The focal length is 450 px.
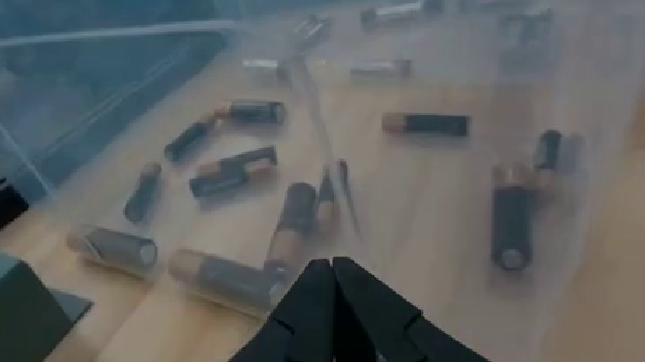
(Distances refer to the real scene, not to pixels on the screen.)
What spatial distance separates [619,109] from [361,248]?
5.91 inches

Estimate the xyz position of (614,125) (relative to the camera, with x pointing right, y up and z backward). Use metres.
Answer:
(0.136, 0.026, -0.225)

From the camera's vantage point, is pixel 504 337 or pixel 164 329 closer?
pixel 504 337

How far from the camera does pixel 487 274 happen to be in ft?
0.54

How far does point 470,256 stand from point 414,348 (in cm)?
11.8

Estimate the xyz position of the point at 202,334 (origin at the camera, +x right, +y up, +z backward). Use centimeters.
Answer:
(-4.5, -5.8, -16.4)

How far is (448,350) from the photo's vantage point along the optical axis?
64mm

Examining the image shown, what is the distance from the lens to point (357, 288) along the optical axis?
8.6 cm

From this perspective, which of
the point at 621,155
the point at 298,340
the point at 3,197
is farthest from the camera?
the point at 3,197

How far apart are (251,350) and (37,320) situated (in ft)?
0.47

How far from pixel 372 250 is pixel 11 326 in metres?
0.14

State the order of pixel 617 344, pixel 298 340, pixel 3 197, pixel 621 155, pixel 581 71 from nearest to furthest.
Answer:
pixel 298 340 < pixel 617 344 < pixel 621 155 < pixel 3 197 < pixel 581 71

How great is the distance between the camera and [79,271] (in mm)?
207

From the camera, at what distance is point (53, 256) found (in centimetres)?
22.0

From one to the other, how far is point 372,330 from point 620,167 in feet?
0.58

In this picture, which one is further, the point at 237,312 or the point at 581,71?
the point at 581,71

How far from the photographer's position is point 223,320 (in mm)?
168

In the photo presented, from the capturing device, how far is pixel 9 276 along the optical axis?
0.500 feet

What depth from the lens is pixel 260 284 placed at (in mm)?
171

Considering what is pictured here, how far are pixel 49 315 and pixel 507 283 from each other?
0.17m

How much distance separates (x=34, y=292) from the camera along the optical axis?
161 millimetres

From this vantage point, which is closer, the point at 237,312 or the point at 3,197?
the point at 237,312

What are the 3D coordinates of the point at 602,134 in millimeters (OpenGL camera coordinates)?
(128, 21, -221)
